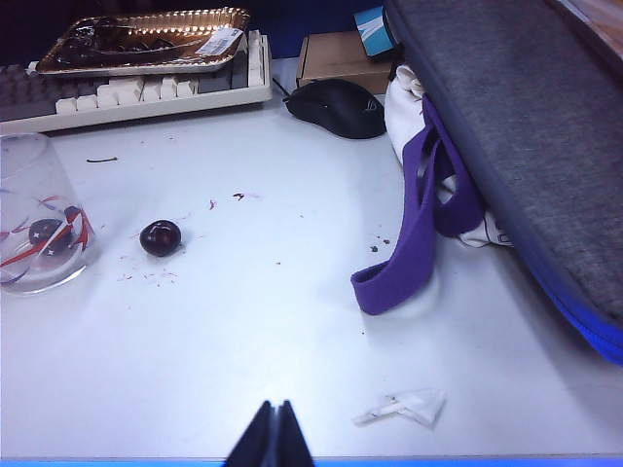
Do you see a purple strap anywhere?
yep

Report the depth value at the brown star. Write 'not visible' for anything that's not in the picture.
not visible

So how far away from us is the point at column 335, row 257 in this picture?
about 31.4 centimetres

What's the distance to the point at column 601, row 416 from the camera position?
about 20.9 centimetres

